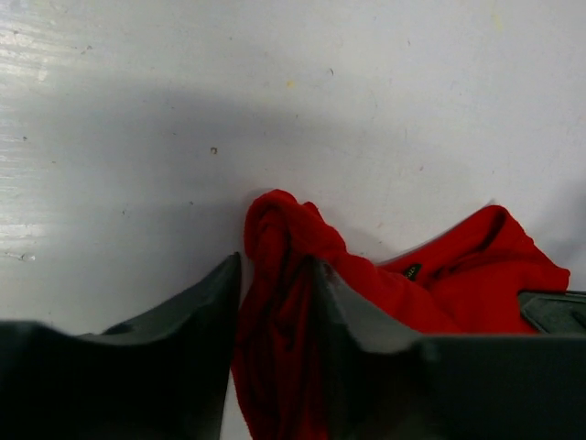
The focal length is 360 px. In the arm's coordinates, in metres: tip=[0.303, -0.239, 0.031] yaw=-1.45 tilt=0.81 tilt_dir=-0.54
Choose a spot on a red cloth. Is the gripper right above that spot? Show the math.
Red cloth: pixel (472, 274)
Spot straight below the gripper: (277, 264)
Error right in the image ≈ 0.141 m
Error up in the image ≈ -0.035 m
Image right, in the arm's axes = (cos(yaw), sin(yaw)) = (cos(-1.45), sin(-1.45)) = (0.121, -0.993)
Image up, in the arm's axes = (-sin(yaw), cos(yaw)) = (0.993, 0.121)
Move = error right × image right + error up × image up = 0.141 × (0.121, -0.993) + (-0.035) × (0.993, 0.121) = (-0.018, -0.144) m
New position = tip + move = (0.303, -0.239) + (-0.018, -0.144) = (0.285, -0.383) m
Length of the move = √((-0.018)² + (-0.144)²) = 0.145 m
Lined up (within 0.02 m)? 0.145 ≥ 0.02, so no
